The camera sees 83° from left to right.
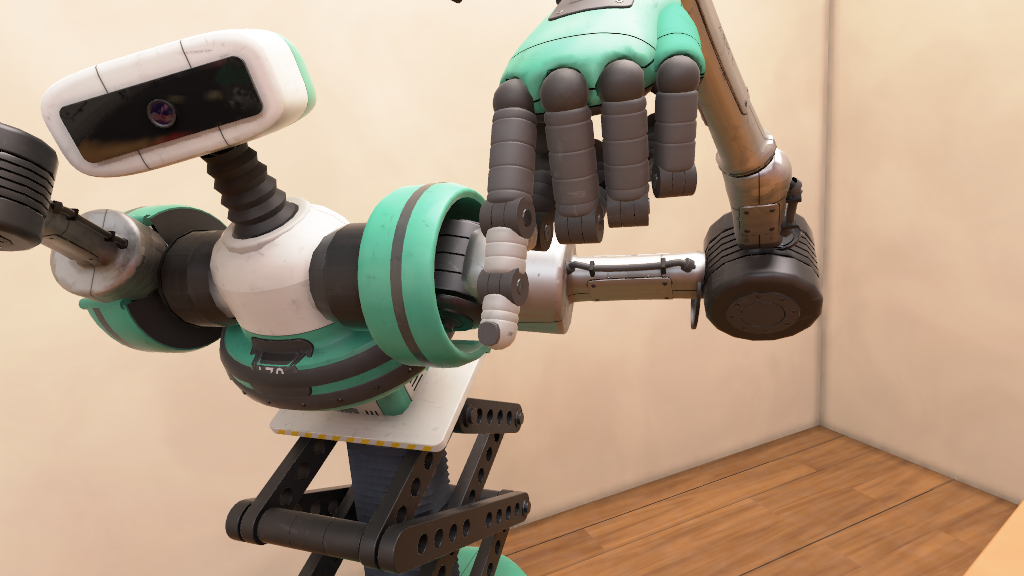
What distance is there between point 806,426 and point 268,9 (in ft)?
7.057

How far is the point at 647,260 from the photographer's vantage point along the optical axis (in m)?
0.534

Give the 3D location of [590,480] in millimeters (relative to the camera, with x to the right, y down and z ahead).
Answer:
(240, 589, 1759)

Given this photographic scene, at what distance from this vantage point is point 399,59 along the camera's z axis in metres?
1.355

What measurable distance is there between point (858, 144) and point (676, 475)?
1.225 meters

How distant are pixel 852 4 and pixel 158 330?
209.2 centimetres

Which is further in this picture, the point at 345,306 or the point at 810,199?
the point at 810,199

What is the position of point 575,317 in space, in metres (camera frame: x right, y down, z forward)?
(0.183, 0.085, 1.654)

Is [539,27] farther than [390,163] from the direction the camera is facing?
No

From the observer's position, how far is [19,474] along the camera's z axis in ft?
3.835

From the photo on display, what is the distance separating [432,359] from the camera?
1.838 ft

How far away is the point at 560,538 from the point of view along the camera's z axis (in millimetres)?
1610

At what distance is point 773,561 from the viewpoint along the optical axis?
57.14 inches

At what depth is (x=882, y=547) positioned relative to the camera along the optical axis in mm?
1471

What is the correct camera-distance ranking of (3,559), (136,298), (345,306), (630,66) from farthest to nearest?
(3,559) > (136,298) > (345,306) > (630,66)

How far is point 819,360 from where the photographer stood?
210.6 cm

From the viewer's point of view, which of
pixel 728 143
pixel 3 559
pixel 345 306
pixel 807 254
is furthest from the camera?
pixel 3 559

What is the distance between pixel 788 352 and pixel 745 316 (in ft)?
5.698

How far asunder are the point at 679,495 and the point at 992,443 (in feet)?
2.888

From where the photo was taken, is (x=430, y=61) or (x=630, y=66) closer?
(x=630, y=66)

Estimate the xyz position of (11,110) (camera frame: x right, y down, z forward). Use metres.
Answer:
(-0.942, -0.334, 1.083)

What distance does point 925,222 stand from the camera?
1.707 metres

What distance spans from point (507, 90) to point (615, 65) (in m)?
0.040
